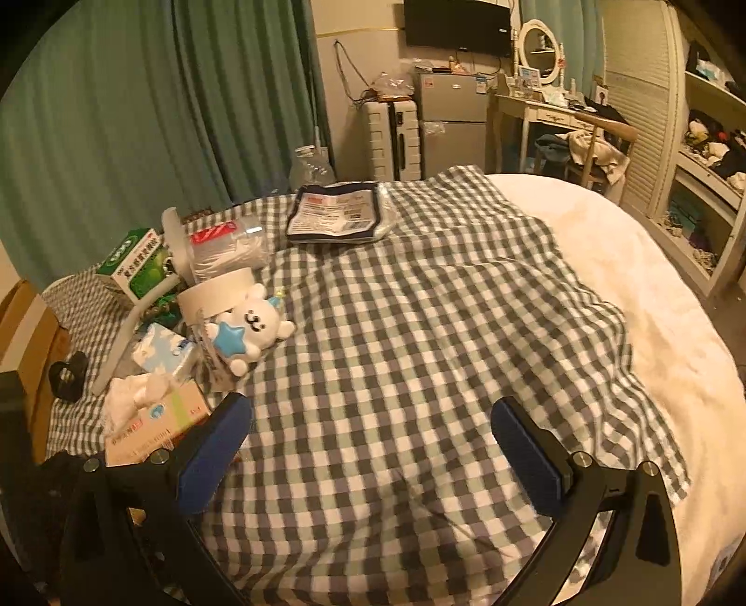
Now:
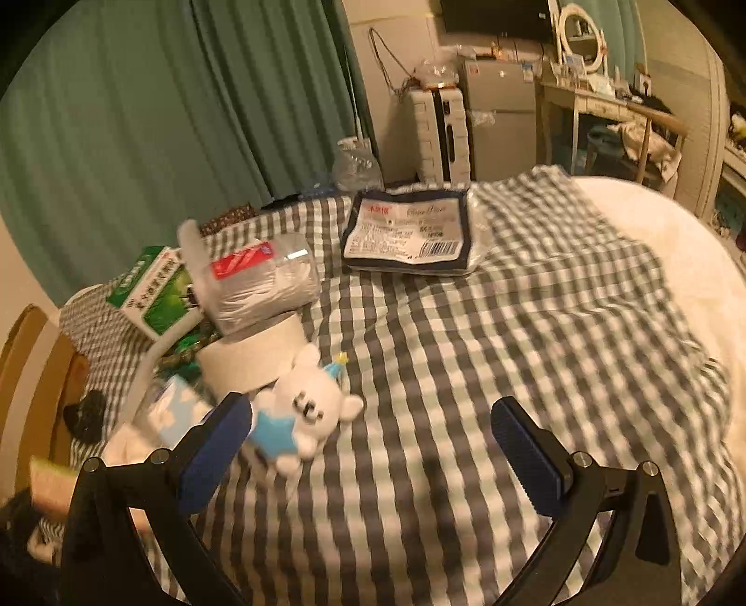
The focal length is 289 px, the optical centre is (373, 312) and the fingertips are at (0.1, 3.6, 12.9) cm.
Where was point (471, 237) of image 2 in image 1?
[380, 215]
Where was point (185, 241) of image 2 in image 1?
[167, 221]
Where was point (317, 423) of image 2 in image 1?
[261, 331]
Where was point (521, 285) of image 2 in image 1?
[416, 247]
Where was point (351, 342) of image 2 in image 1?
[289, 290]
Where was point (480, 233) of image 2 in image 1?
[387, 212]
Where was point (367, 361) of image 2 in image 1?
[299, 301]
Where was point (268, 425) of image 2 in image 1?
[226, 333]
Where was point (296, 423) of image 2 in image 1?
[246, 333]
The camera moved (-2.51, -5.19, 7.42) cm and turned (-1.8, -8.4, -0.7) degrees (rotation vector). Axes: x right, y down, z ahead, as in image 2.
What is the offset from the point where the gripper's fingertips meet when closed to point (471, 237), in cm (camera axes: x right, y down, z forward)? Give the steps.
Same point in image 1: (380, 215)
Lens distortion: too large to triangulate
Depth by eye ≈ 20.8 cm
Right of the camera ≈ 7.6 cm
Down from the camera ≈ -5.8 cm
Offset = (right, down, depth) - fingertips = (7.6, -5.8, 20.8) - (0.1, 3.6, 12.9) = (7.5, -9.4, 7.9) cm
Would closing now pinch that exact spot? no
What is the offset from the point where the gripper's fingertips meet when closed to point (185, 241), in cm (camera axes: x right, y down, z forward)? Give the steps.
Same point in image 1: (167, 221)
Lens distortion: too large to triangulate
Depth by eye ≈ 23.6 cm
Right of the camera ≈ -18.6 cm
Down from the camera ≈ -7.0 cm
Offset = (right, down, depth) - fingertips = (-18.6, -7.0, 23.6) - (0.1, 3.6, 12.9) = (-18.7, -10.6, 10.7) cm
Would closing now pinch that exact spot? no
